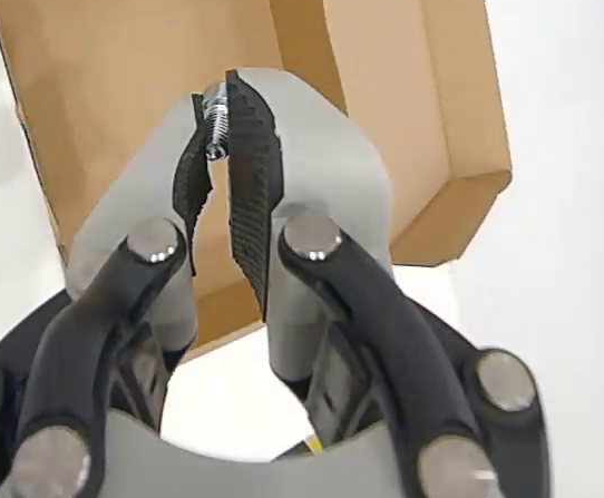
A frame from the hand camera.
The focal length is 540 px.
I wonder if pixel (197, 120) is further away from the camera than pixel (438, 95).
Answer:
no
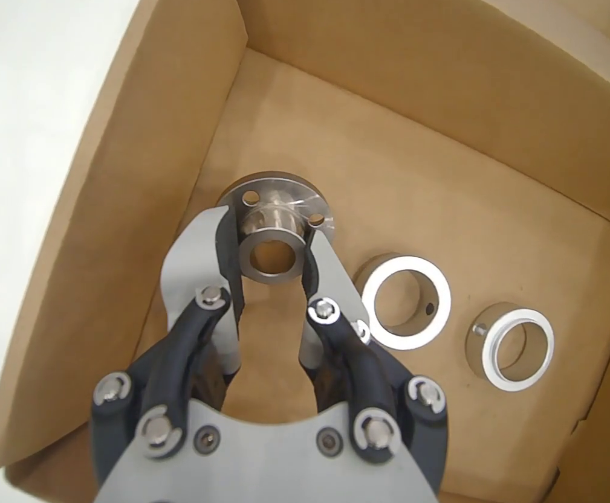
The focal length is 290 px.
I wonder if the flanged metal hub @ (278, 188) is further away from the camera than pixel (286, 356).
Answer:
no
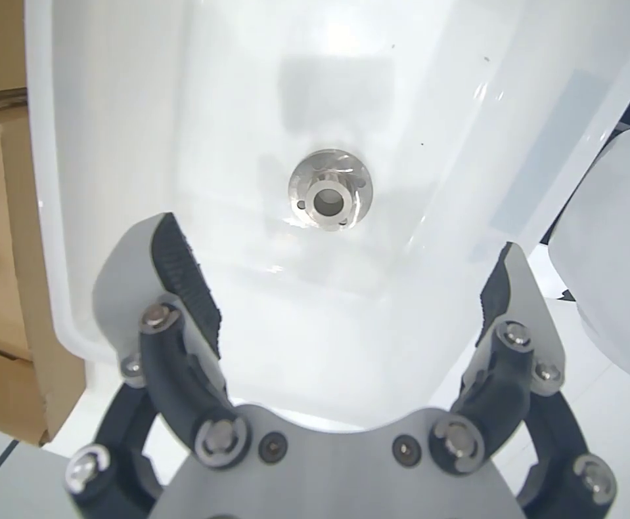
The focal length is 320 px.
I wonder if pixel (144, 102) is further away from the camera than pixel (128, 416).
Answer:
yes
